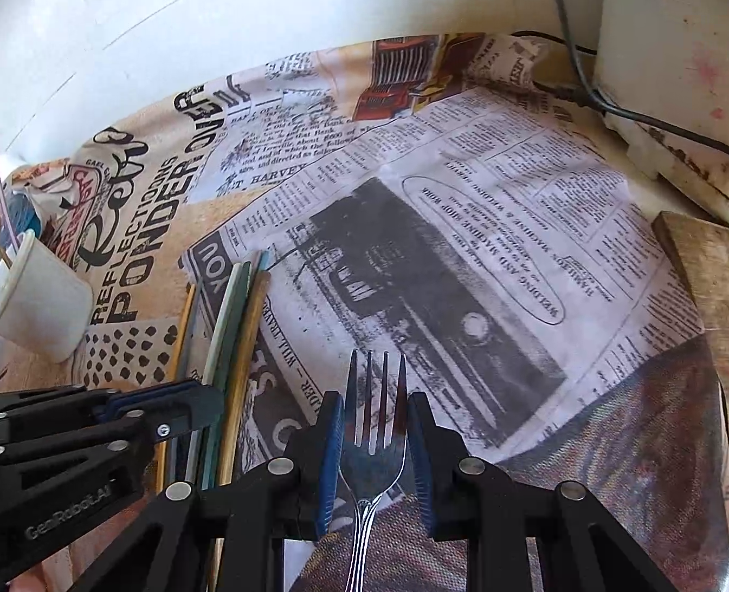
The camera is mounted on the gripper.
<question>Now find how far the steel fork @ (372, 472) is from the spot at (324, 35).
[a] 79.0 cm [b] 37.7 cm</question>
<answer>[b]</answer>
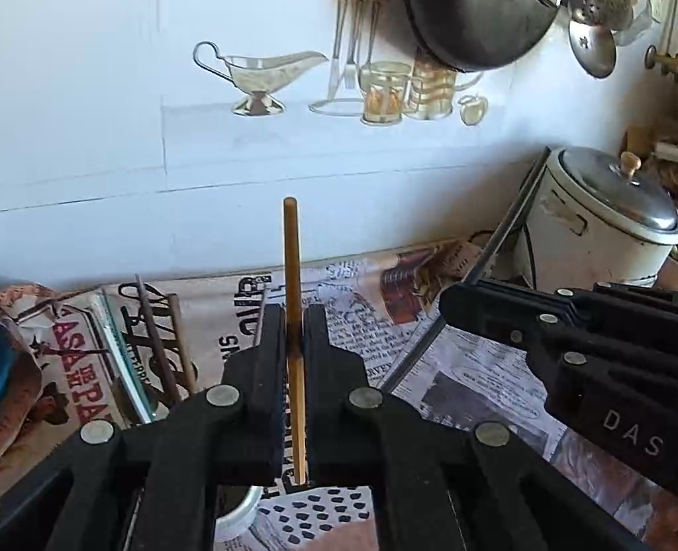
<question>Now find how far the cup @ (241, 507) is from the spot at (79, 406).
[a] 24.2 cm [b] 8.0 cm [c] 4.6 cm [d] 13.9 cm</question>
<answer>[a]</answer>
